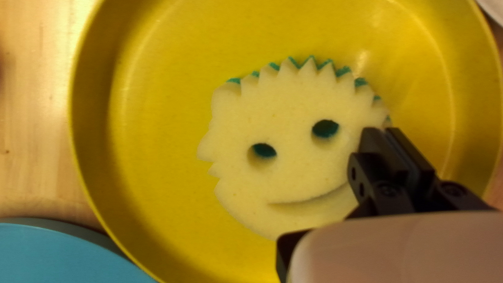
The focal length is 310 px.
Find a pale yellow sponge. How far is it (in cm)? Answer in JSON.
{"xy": [292, 158], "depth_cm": 16.1}
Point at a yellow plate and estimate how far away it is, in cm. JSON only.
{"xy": [163, 234], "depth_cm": 22.5}
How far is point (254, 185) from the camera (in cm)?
16.7
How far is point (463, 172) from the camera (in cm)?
19.6
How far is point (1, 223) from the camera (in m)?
0.201
